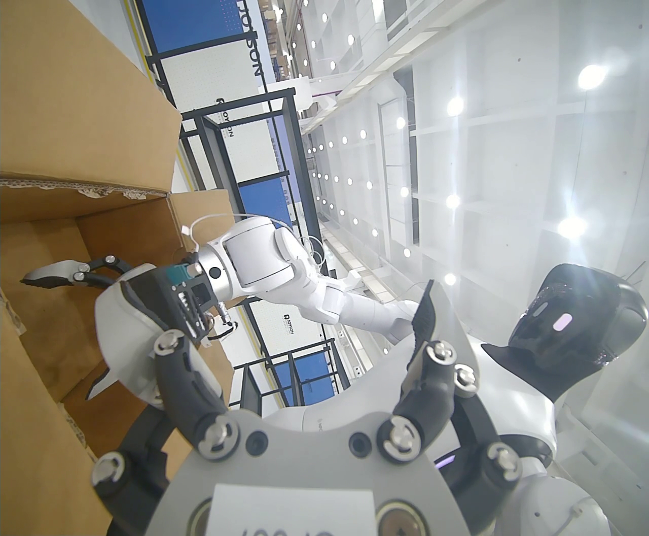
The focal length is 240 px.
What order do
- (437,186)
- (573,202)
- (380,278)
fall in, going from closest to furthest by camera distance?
(573,202)
(437,186)
(380,278)

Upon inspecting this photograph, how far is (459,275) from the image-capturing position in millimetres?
5423

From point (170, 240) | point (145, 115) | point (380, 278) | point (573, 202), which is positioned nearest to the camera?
point (145, 115)

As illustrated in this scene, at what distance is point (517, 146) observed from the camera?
388.8cm

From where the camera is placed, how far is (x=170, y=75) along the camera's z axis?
2.293m

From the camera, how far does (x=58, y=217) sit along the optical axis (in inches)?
12.39

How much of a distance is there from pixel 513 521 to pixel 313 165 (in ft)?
30.505

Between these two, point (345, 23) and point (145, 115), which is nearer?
point (145, 115)

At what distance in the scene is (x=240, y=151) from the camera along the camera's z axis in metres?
2.704

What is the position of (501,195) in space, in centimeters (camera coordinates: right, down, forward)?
(354.6, -142.9, 433.1)

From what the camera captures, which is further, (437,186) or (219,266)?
(437,186)

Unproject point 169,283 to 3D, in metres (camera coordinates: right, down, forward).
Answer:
(-0.106, 0.008, 0.181)

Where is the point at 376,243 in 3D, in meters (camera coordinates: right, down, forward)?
(2.162, -0.929, 7.925)

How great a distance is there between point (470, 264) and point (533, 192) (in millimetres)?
1773

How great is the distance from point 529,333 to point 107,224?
79.7 cm

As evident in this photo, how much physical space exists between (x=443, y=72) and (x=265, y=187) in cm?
471.8

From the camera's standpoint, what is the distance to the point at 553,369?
0.422 meters

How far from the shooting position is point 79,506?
12.1 cm

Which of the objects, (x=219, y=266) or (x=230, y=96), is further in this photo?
(x=230, y=96)

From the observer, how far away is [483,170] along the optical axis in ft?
14.773

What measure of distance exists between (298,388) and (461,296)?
525.7 cm

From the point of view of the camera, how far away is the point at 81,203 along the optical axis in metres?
0.270

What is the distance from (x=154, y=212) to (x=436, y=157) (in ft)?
20.716
